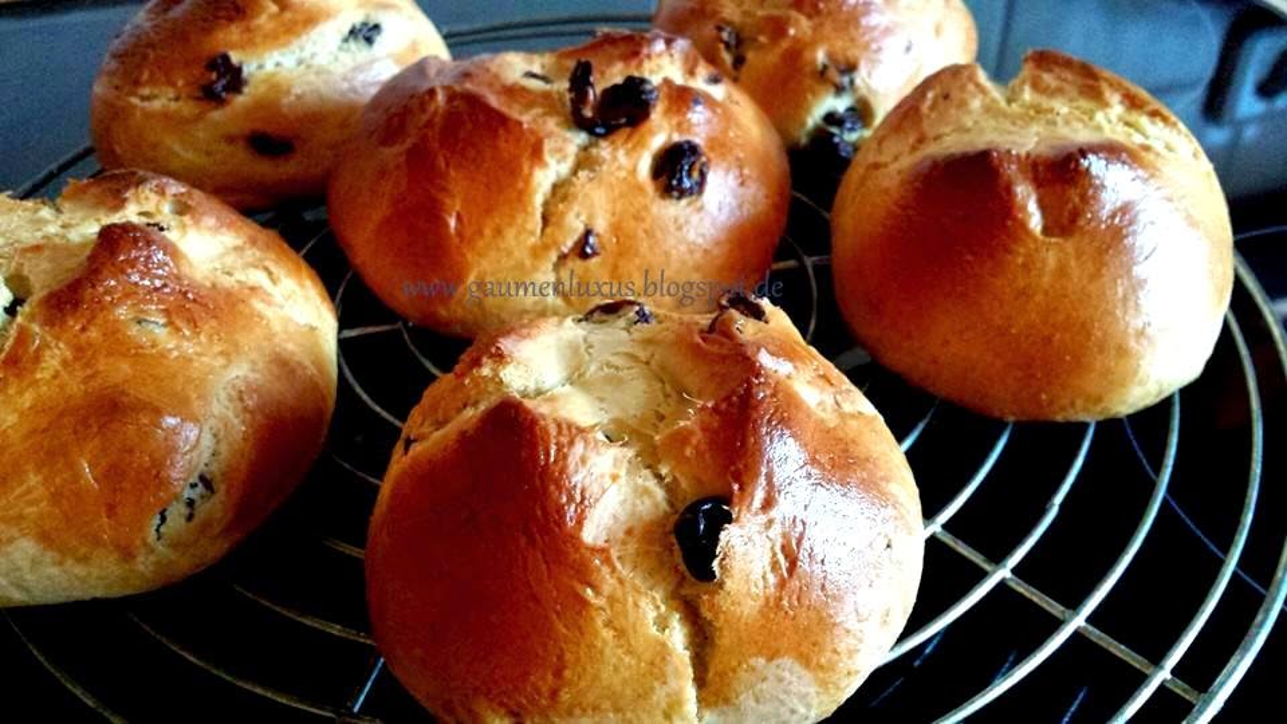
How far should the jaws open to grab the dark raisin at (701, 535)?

0.007 meters.

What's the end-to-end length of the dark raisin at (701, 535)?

0.013 meters.

